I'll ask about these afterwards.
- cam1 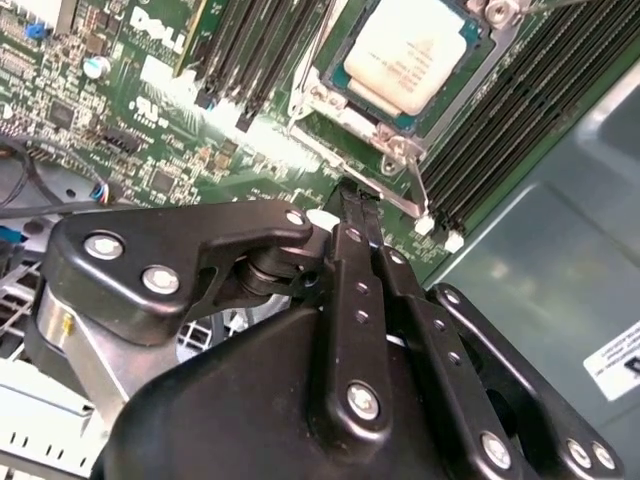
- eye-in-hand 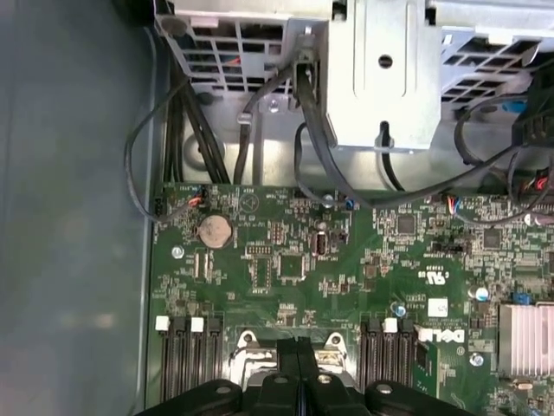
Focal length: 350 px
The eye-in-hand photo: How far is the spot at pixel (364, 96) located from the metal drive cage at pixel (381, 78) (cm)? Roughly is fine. 1 centimeter
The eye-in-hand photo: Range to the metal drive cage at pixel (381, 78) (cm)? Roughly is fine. 14 centimeters
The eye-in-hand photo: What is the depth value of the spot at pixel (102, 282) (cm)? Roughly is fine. 16 centimeters
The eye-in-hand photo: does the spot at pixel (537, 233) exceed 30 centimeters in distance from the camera No
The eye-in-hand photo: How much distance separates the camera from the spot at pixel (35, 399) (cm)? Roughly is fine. 11 centimeters
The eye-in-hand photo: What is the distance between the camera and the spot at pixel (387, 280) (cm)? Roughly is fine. 22 centimeters
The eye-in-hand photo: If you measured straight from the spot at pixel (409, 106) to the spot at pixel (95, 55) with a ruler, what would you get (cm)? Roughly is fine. 13 centimeters
